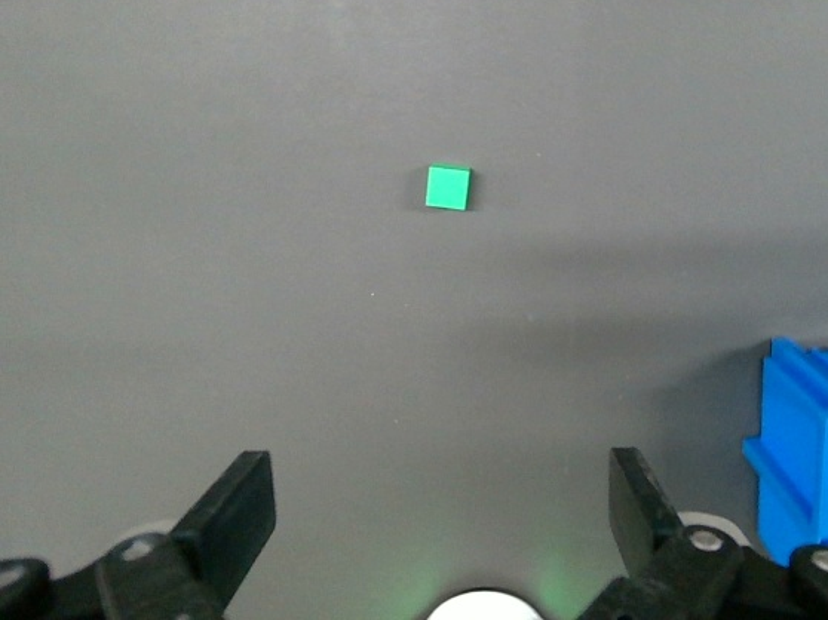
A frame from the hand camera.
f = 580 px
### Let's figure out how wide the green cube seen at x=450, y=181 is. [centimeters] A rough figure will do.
4 centimeters

